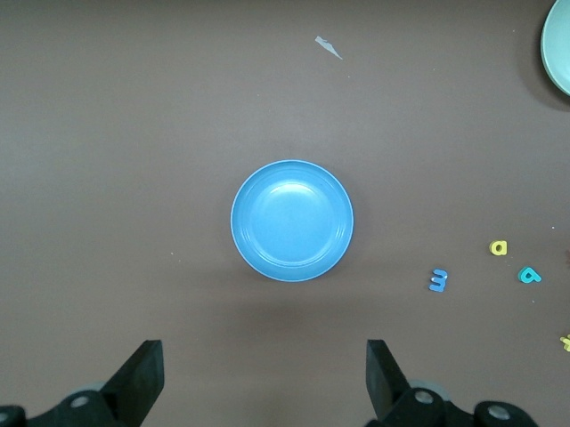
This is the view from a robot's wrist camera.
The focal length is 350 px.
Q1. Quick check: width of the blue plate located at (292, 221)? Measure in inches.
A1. The blue plate located at (292, 221) is approximately 8 inches in width.

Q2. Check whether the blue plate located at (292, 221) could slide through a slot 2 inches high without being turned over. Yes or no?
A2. Yes

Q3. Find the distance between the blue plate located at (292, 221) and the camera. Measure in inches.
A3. Looking through the camera, the blue plate located at (292, 221) is about 23 inches away.

